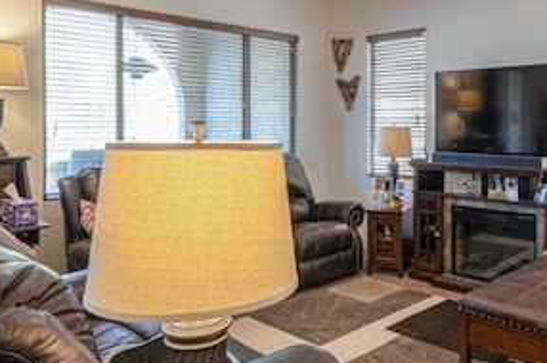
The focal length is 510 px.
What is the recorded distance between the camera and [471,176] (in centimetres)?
409

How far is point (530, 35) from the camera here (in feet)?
12.8

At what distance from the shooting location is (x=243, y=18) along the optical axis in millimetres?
5189

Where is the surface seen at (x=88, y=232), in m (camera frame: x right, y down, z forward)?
(-1.25, 0.33, 4.07)

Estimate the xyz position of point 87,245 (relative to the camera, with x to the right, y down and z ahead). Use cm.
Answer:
(-119, 40, 386)

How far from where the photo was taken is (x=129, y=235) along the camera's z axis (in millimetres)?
1033

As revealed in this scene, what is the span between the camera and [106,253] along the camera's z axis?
3.51 ft

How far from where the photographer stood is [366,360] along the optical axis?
9.88 feet

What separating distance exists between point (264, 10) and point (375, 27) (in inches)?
46.2

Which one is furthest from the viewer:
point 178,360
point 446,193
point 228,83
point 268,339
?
point 228,83

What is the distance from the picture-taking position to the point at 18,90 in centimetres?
415

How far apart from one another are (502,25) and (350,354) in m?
3.00

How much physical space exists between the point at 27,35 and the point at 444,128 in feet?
11.1

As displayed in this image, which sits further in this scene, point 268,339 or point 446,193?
point 446,193

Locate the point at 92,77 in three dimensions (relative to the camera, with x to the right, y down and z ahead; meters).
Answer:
(-1.42, -0.88, 4.52)

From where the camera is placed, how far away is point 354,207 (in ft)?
15.6

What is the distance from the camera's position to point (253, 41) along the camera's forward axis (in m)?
5.34

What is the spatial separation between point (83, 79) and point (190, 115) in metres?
0.96

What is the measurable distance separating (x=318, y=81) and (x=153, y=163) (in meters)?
5.04

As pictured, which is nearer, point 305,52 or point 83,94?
point 83,94

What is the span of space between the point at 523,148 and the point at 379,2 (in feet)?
7.41

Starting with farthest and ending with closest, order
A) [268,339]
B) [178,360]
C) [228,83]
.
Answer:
[228,83] > [268,339] > [178,360]
